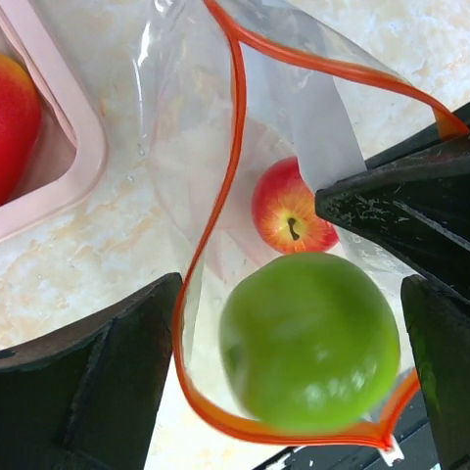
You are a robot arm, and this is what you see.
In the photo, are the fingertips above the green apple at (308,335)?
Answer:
Yes.
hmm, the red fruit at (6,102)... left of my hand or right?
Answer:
Left, as far as I can tell.
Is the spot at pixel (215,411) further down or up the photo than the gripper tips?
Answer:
The spot at pixel (215,411) is further down in the photo.
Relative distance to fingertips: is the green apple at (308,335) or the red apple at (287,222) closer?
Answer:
The green apple — that one's closer.
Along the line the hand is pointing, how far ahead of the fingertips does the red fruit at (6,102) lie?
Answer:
Approximately 13.2 cm.
